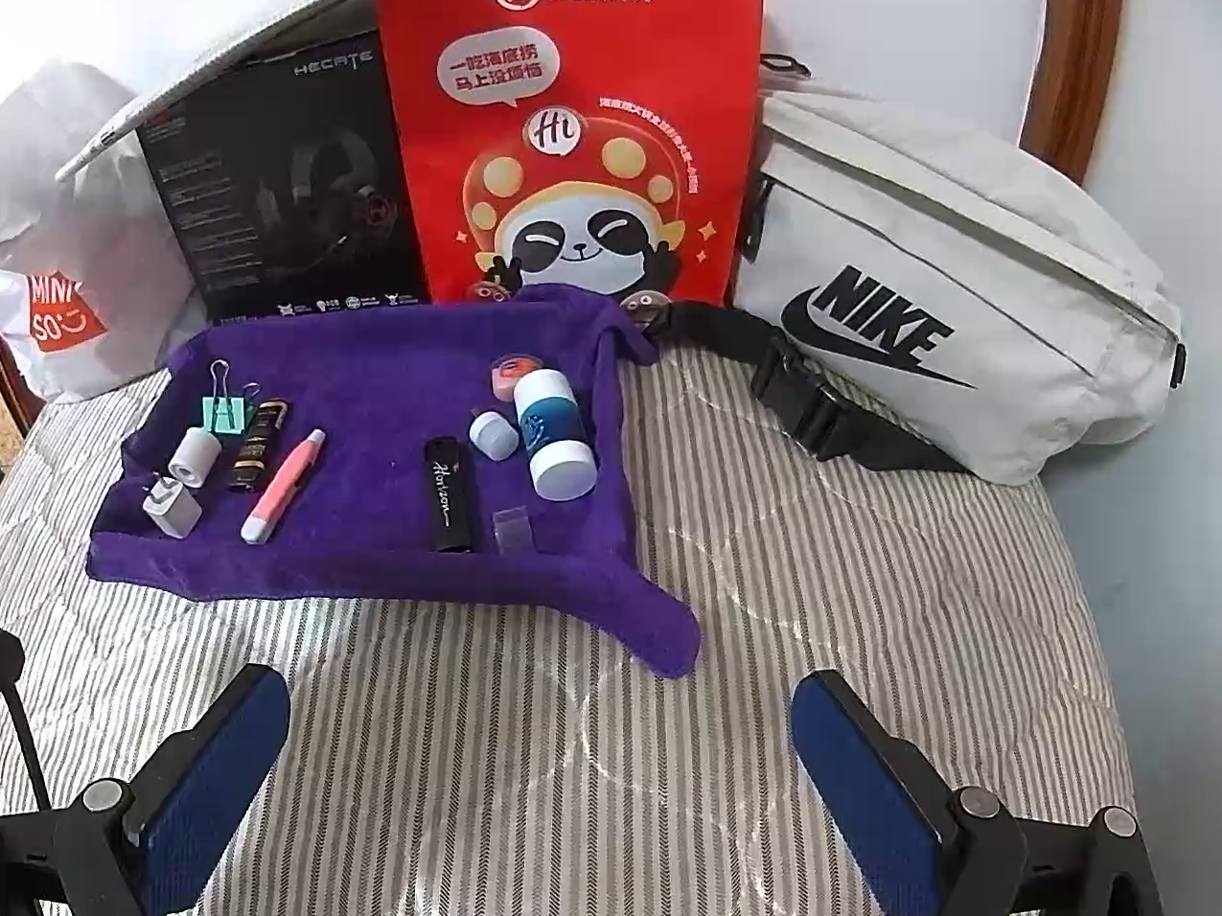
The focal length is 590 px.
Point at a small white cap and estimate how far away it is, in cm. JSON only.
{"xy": [564, 470], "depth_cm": 31.4}
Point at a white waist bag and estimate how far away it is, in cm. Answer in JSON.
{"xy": [932, 263], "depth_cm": 27.7}
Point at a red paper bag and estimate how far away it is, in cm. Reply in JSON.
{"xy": [575, 103], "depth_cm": 30.4}
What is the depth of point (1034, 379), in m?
0.257
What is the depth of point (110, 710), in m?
0.271
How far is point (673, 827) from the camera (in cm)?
23.2
